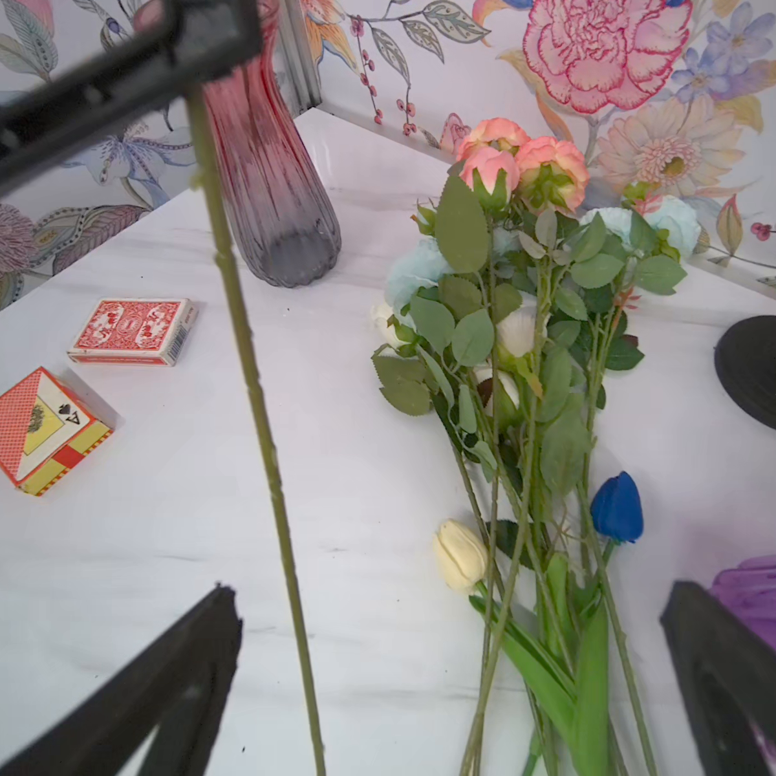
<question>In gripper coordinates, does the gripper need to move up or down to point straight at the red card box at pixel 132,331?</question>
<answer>down</answer>
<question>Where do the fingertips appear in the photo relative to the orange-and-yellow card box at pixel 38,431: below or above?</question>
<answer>below</answer>
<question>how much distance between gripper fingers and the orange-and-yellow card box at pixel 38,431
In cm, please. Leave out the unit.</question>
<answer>42.2</answer>
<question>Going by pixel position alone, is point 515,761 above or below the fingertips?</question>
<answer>below</answer>
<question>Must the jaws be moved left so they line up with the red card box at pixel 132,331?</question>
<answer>yep</answer>
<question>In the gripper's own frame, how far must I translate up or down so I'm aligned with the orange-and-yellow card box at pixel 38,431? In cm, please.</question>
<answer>down by 11.0</answer>
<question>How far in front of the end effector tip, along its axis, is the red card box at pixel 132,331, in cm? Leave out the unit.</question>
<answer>31.7</answer>
